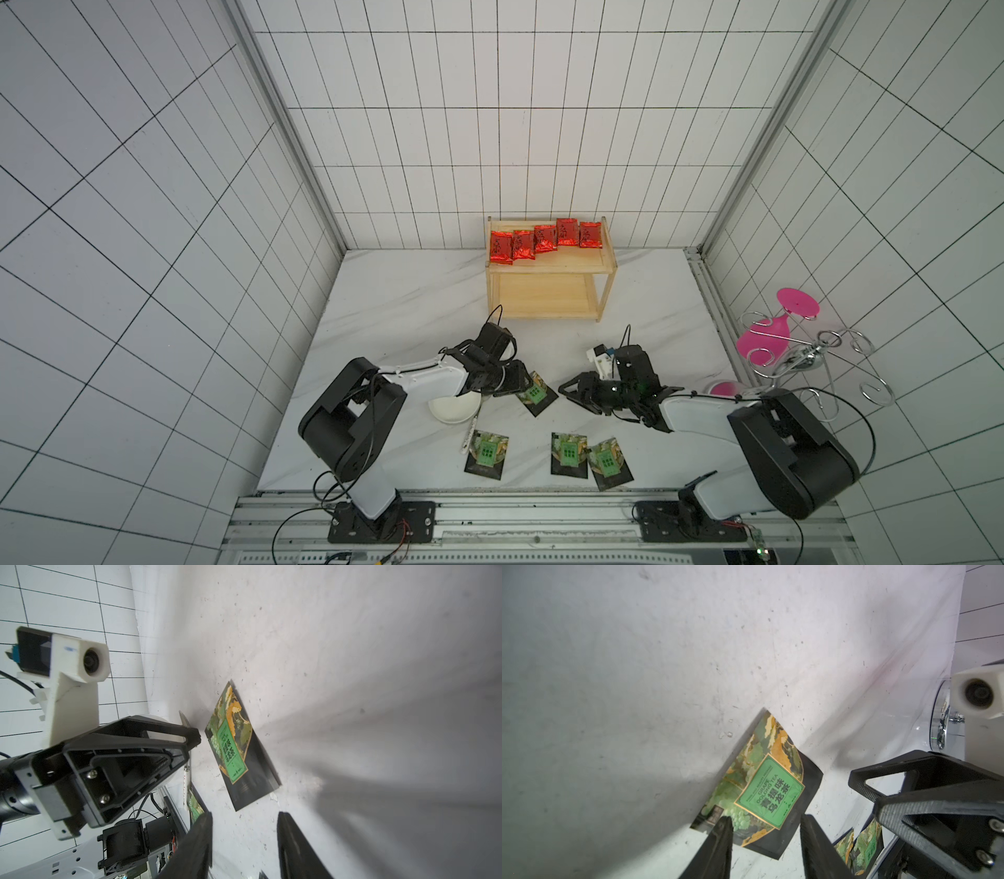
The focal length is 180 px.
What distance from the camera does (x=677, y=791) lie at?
93mm

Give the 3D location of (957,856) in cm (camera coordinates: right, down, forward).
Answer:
(12.2, 7.8, 10.9)

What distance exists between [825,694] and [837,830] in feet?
0.487

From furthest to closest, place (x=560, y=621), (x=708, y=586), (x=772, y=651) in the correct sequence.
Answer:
1. (x=772, y=651)
2. (x=708, y=586)
3. (x=560, y=621)

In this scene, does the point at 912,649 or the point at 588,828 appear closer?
the point at 588,828

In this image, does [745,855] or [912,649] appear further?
[912,649]

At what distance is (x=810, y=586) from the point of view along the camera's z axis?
0.393 ft

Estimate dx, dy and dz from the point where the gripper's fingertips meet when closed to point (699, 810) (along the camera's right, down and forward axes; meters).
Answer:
(-0.036, -0.003, 0.007)

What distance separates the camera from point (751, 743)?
113 millimetres

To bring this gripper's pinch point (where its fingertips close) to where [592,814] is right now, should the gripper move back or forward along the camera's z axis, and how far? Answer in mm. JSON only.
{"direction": "back", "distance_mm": 21}

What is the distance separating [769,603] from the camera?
10.4cm

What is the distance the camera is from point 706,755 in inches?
3.88

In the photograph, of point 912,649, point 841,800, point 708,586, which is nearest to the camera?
point 708,586

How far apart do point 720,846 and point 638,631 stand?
0.089m

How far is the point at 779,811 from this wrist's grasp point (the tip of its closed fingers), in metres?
0.045

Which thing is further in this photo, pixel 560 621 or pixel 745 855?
pixel 745 855

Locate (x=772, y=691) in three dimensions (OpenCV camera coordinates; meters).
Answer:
(0.007, -0.019, 0.116)

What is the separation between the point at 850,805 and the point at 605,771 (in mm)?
226

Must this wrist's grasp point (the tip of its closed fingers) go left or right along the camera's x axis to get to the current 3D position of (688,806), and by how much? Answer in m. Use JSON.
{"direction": "left", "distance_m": 0.041}

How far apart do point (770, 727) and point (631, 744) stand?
0.076m

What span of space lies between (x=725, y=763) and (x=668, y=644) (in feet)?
0.216

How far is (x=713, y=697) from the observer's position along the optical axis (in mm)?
95

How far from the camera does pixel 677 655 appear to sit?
82 millimetres

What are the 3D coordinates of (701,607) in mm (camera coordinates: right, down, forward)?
(-29, -52, 84)

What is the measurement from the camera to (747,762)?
0.114 metres

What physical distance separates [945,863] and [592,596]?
0.729 ft

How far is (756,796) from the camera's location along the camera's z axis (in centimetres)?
12.2
